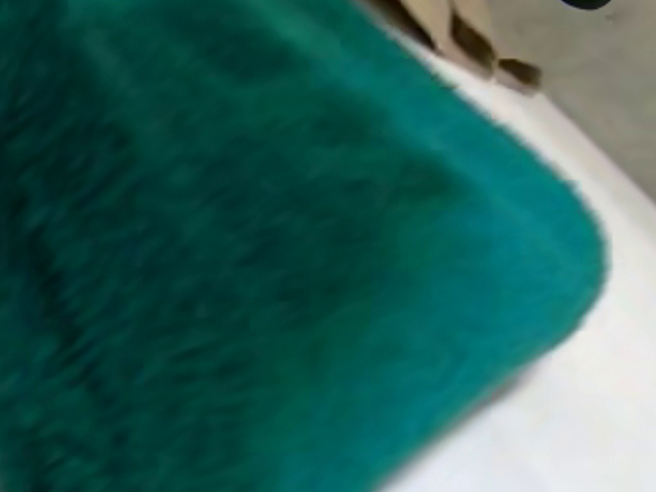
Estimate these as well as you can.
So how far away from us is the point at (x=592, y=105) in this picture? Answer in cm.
approx. 76.2 cm
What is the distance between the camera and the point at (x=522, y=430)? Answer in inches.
approx. 9.0 in
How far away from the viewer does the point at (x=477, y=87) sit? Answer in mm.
approx. 562 mm
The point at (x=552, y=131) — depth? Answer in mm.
approx. 649 mm
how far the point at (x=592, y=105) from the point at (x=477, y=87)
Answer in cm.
approx. 25.1 cm
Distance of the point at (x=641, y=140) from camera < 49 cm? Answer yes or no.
no
